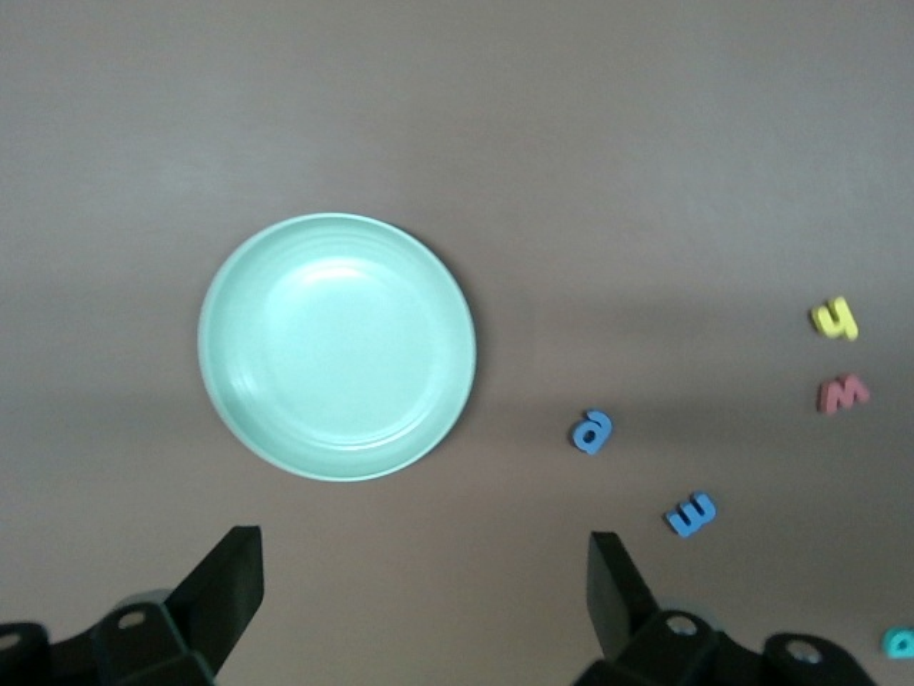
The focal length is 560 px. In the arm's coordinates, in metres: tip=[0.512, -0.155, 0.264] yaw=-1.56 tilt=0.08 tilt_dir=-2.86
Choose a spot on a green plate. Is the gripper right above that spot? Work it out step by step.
Green plate: at (337, 342)
Going straight down, the gripper lands at: (440, 375)
Offset right in the image ≈ -0.079 m
Offset up in the image ≈ 0.026 m
Image right, in the arm's axes = (cos(yaw), sin(yaw)) = (cos(-1.56), sin(-1.56)) = (0.011, -1.000)
Image up, in the arm's axes = (-sin(yaw), cos(yaw)) = (1.000, 0.011)
Move = offset right × image right + offset up × image up = -0.079 × (0.011, -1.000) + 0.026 × (1.000, 0.011) = (0.025, 0.079) m
New position = tip + move = (0.512, -0.155) + (0.025, 0.079) = (0.537, -0.076) m
Distance to move = √(0.025² + 0.079²) = 0.083 m
Lined up (within 0.02 m)? 0.083 ≥ 0.02, so no
